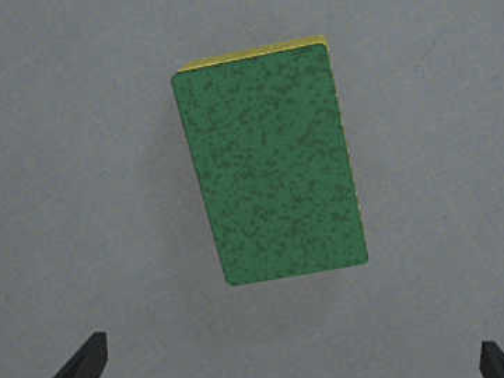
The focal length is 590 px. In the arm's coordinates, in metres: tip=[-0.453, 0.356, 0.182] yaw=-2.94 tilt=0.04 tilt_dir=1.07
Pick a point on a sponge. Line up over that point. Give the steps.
Sponge: at (272, 160)
Going straight down, the gripper lands at: (302, 173)
Gap right in the image: about -0.013 m
Gap up in the image: about 0.006 m
Image right, in the arm's axes = (cos(yaw), sin(yaw)) = (cos(-2.94), sin(-2.94)) = (-0.980, -0.200)
Image up, in the arm's axes = (-sin(yaw), cos(yaw)) = (0.200, -0.980)
Move = gap right * image right + gap up * image up = -0.013 * (-0.980, -0.200) + 0.006 * (0.200, -0.980) = (0.014, -0.003) m
New position = tip + move = (-0.453, 0.356) + (0.014, -0.003) = (-0.439, 0.353) m
Length of the move = sqrt(0.014^2 + (-0.003)^2) = 0.014 m
Lined up to begin with (within 0.02 m)? 0.014 < 0.02, so yes
